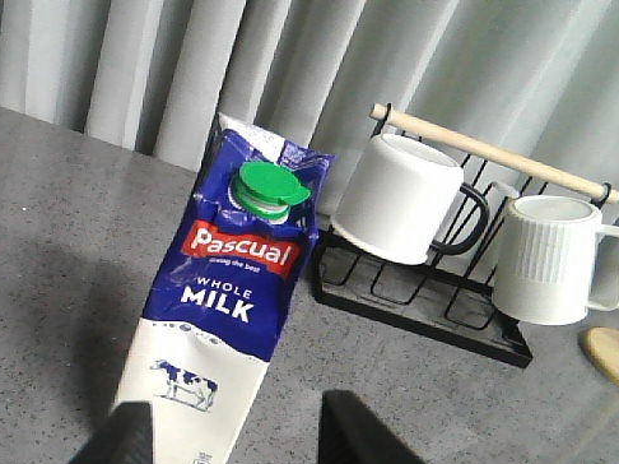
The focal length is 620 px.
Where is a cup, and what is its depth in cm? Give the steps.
Location: (549, 235)
Endpoints: (548, 324), (577, 199)
Size in the image = sqrt((577 - 548)^2 + (324 - 199)^2) = 128 px
Actual size: about 11.7 cm
Depth = focal length * actual size / size in the image = 620 * 11.7 / 128 = 56.7 cm
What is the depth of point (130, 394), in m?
0.347
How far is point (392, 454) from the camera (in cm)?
8.8
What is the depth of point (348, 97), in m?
0.739
